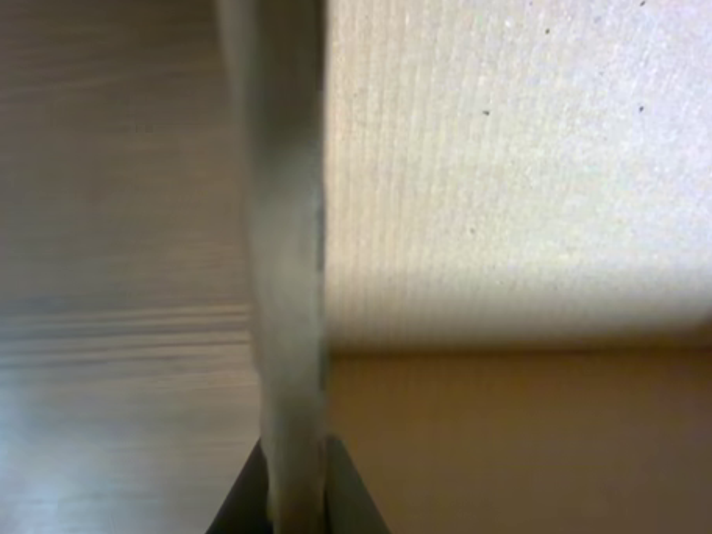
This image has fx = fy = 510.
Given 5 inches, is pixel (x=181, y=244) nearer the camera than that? No.
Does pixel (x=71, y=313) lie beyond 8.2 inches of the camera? Yes.
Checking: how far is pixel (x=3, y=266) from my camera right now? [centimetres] The depth is 31.6 centimetres.
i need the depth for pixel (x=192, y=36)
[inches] The depth is 11.4 inches.
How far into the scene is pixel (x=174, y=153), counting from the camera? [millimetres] About 304 millimetres.
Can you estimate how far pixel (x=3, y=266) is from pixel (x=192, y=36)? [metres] ~0.196 metres
